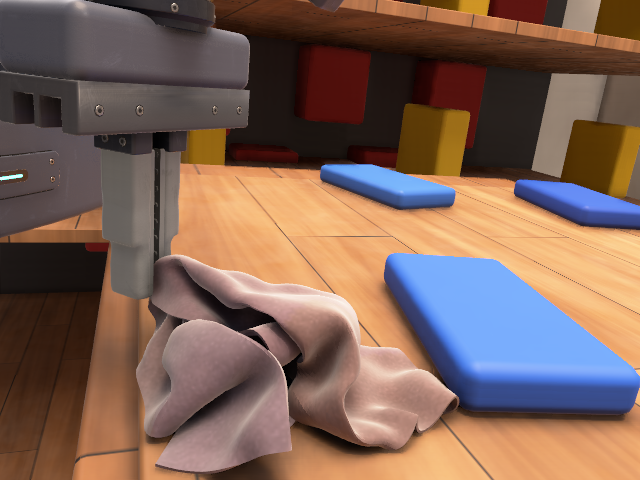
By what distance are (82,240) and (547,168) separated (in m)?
2.160

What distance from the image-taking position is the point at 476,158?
2.266 meters

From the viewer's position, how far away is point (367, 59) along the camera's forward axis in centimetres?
183.3

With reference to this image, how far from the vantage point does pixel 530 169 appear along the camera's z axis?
236.8cm

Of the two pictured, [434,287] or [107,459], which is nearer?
[107,459]

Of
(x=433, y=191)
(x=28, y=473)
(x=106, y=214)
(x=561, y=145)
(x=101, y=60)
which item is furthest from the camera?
(x=561, y=145)

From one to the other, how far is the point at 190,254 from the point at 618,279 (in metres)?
0.369

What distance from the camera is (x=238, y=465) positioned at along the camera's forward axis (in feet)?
0.660

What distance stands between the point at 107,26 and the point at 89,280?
1.893 meters

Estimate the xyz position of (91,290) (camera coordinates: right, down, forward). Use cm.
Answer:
(-82.6, 18.3, 193.5)

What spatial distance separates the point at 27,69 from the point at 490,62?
1976mm

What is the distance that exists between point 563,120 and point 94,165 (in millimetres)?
2430

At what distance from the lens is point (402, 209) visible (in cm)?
64.9

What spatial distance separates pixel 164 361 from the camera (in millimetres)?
223

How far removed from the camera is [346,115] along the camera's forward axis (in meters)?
1.870

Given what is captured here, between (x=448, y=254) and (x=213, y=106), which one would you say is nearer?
(x=213, y=106)

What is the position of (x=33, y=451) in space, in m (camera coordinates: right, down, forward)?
(-0.608, 0.449, 1.136)

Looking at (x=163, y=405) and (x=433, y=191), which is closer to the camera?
(x=163, y=405)

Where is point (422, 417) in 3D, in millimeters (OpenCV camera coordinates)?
(46, 79, 238)

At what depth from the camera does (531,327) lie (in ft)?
0.942

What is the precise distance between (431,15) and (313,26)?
0.404 meters

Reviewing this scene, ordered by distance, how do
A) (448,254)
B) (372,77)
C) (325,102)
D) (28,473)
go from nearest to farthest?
(448,254)
(28,473)
(325,102)
(372,77)

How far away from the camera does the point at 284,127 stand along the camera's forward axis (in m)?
1.973
